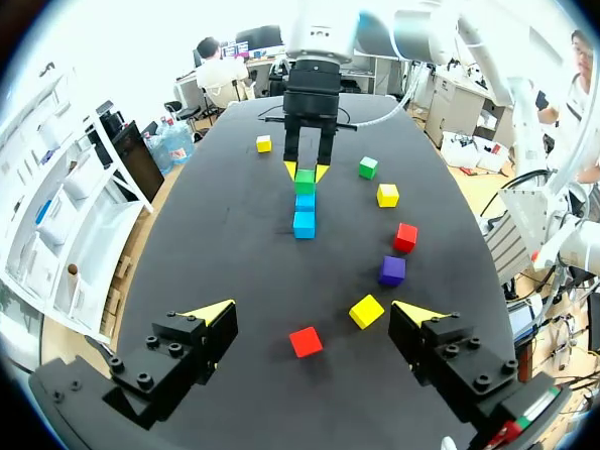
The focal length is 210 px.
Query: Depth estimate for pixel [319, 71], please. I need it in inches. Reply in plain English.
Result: The camera is separated from pixel [319, 71] by 8.8 in.
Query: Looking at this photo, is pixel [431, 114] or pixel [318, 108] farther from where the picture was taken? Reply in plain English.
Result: Comparing pixel [318, 108] and pixel [431, 114], the more distant object is pixel [431, 114].
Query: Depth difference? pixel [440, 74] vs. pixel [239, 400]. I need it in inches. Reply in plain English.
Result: The range offset of pixel [440, 74] beyond pixel [239, 400] is 44.2 in.
